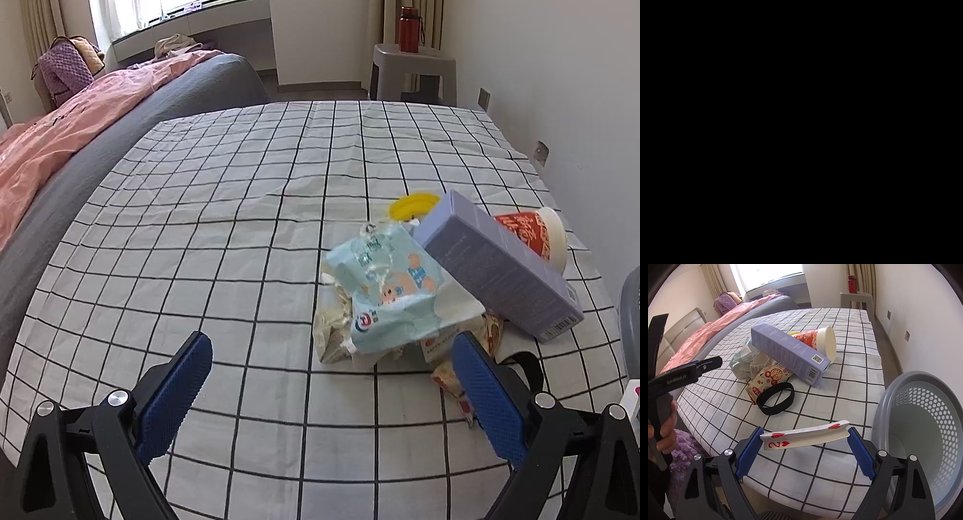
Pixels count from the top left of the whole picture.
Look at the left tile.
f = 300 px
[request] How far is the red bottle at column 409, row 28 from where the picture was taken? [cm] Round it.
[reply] Looks like 79 cm.
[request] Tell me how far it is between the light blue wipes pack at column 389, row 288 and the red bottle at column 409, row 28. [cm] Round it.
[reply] I get 109 cm.
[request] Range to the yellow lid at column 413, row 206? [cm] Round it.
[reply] That's 30 cm.
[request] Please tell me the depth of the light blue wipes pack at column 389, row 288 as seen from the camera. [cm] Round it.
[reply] Depth: 16 cm.
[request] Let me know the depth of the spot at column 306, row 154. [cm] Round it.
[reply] About 39 cm from the camera.
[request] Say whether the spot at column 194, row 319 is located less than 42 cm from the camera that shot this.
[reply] yes
